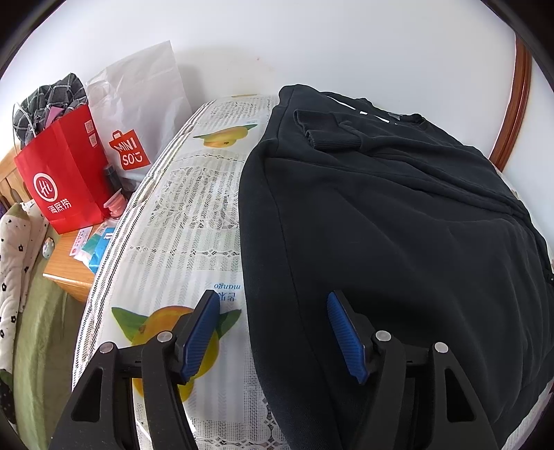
What's the depth to the ribbed cuff @ 325,130?
226 millimeters
So how far is the white plastic bag @ 139,104 from the spot at pixel 361,279?
451 millimeters
Between the black sweatshirt @ 398,225 and the white plastic bag @ 139,104, which is at greater depth?
the white plastic bag
I need the actual distance from the spot at pixel 231,118 to the black sweatshirt @ 398,225, not the on-screen one.
289 millimeters
I need the actual distance from the ribbed cuff @ 325,130 to the spot at pixel 348,233, not the on-screen one.
157 millimeters
Depth ordering question: the spot at pixel 199,393 in front of the spot at pixel 116,347 relative to the camera? Reply YES or NO.
NO
I'd like to know the distance between the spot at pixel 326,248 and the spot at pixel 386,97.
505 millimeters
